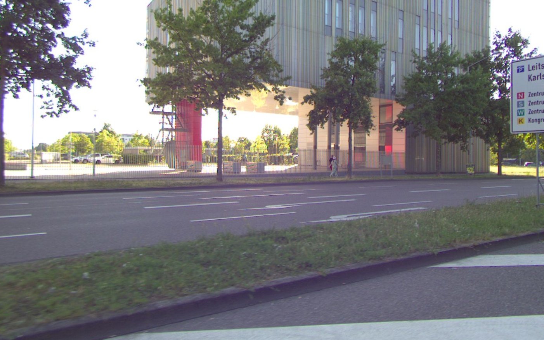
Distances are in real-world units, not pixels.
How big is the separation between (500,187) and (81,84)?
68.9 ft

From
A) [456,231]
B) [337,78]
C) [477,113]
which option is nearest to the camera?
[456,231]

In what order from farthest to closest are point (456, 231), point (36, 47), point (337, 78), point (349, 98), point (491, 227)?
point (349, 98)
point (337, 78)
point (36, 47)
point (491, 227)
point (456, 231)

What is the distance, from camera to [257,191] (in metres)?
15.8

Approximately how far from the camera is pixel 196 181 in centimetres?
1917

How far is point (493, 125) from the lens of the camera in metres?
36.2

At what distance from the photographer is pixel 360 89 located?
25.0 m

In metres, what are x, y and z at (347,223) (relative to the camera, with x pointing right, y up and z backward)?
(1.36, -0.93, -7.04)

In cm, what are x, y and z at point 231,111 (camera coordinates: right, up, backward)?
(-237, 327, -2193)

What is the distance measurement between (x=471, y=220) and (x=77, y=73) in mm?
16303

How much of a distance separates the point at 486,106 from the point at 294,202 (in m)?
29.5

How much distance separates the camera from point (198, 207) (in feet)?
35.8

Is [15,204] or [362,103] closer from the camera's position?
[15,204]

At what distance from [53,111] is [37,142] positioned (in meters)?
4.80

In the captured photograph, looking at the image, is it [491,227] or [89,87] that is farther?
[89,87]

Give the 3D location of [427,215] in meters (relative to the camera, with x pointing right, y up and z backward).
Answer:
(3.16, -0.89, -8.03)

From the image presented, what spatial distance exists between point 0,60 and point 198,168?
19.2m

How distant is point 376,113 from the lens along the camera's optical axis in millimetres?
42655

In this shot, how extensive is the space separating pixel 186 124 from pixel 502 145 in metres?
32.3

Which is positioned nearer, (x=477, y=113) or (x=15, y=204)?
(x=15, y=204)

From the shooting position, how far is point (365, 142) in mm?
44064

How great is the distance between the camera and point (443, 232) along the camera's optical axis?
6304 millimetres

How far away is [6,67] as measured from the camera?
16.6m
